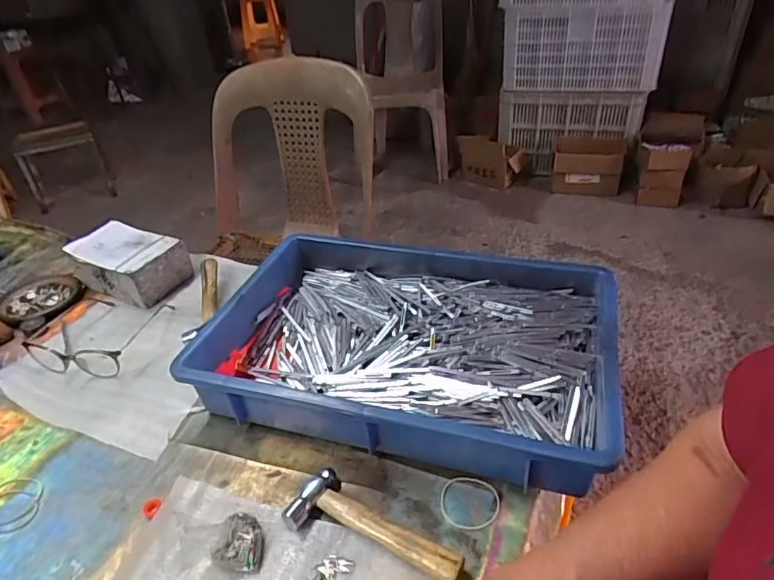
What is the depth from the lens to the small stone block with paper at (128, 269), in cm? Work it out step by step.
Edge pixels: (65, 245), (187, 280)
Physical size parallel to the image plane: about 19.4 cm
Size in pixels = sqrt((187 - 65)^2 + (280 - 245)^2) = 127 px
Focal length: about 510 px
Depth = focal length * physical size / size in pixels = 510 * 19.4 / 127 = 77.9 cm
